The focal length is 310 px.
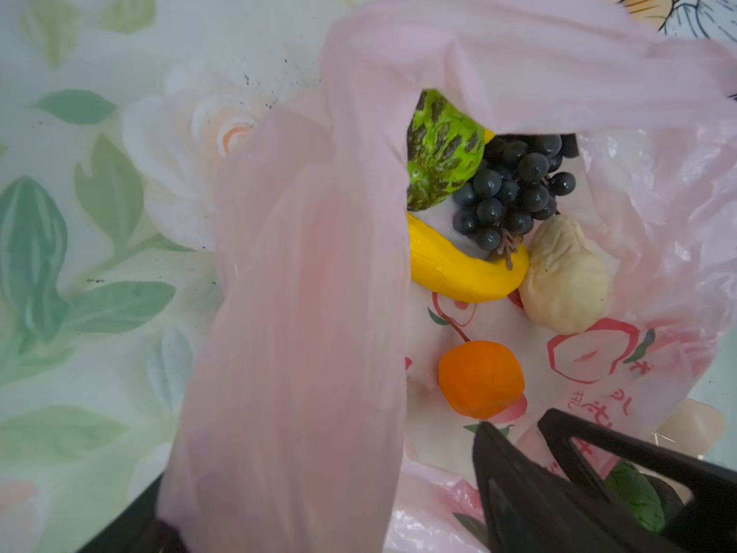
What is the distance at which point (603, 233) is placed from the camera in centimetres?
24.4

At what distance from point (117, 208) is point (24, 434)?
97 millimetres

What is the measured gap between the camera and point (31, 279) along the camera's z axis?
4.93 inches

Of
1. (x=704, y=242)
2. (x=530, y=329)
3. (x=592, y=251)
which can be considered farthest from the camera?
(x=530, y=329)

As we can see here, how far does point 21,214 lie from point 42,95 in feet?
0.170

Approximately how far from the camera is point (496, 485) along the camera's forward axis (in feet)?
0.272

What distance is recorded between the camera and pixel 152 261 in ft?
0.486

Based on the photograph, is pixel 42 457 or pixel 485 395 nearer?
pixel 42 457

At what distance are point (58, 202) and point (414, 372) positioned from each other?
217 mm

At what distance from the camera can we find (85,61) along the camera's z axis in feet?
0.451

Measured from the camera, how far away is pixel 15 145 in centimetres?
12.4

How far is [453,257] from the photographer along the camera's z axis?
21.9 cm

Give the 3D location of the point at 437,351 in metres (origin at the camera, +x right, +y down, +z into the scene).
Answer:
(0.051, 0.052, 0.237)

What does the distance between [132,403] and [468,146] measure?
0.701 feet

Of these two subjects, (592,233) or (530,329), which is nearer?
(592,233)

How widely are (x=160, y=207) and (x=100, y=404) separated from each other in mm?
90

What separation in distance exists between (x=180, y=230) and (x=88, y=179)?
0.141ft

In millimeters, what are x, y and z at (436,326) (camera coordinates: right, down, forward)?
(50, 35, 237)

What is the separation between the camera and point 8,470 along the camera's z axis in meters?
0.120

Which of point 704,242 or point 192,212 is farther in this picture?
point 704,242

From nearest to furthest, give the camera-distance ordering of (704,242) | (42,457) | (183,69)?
(42,457) < (183,69) < (704,242)

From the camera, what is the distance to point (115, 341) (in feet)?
0.458

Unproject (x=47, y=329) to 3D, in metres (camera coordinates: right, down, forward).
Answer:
(-0.140, 0.022, 0.128)
